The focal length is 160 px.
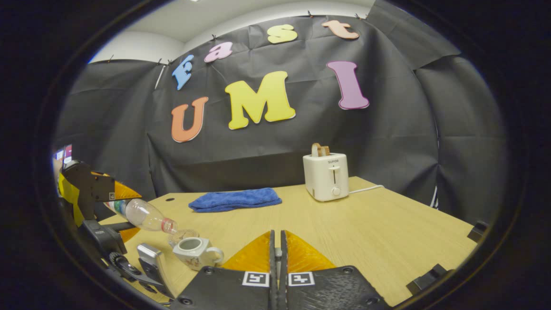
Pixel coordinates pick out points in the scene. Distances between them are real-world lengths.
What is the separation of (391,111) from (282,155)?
603 mm

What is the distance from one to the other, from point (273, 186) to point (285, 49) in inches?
36.86

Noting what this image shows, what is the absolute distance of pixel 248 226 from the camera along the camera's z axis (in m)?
0.36

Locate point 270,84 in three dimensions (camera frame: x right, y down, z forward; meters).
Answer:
(-0.030, -0.432, 0.740)

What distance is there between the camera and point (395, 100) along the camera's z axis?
525 millimetres

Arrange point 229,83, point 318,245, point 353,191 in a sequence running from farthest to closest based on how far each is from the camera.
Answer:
point 229,83
point 353,191
point 318,245

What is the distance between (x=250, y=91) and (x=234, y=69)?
259mm

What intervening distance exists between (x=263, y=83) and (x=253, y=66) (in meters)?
0.19

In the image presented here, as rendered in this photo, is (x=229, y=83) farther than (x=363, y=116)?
Yes

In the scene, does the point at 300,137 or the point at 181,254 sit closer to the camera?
the point at 181,254

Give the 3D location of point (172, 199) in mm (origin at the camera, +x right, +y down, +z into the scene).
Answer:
(-571, 265, 663)

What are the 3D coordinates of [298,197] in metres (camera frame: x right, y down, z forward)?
(0.091, 0.185, 0.566)

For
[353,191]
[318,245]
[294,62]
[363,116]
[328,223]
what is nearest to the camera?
[318,245]

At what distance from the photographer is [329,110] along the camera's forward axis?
648mm

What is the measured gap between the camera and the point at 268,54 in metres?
0.76

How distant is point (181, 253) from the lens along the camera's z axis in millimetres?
147

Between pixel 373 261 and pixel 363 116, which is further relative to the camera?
pixel 363 116

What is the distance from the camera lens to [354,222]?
0.973ft

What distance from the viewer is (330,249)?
21.6 cm

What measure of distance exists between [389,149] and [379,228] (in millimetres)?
507

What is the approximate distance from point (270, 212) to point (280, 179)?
30.9 centimetres

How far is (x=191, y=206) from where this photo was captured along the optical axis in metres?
0.48

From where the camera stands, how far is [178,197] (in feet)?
2.33
